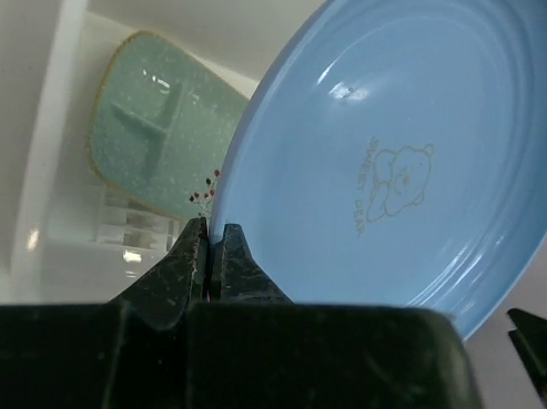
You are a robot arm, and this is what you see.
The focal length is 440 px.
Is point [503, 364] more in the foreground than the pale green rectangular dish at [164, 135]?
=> No
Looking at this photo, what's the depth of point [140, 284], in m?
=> Approximately 0.090 meters
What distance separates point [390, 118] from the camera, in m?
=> Approximately 0.181 meters
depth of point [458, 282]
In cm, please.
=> Approximately 24.4 centimeters
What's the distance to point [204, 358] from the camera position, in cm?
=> Approximately 3.3 centimeters
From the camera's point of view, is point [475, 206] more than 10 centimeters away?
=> Yes
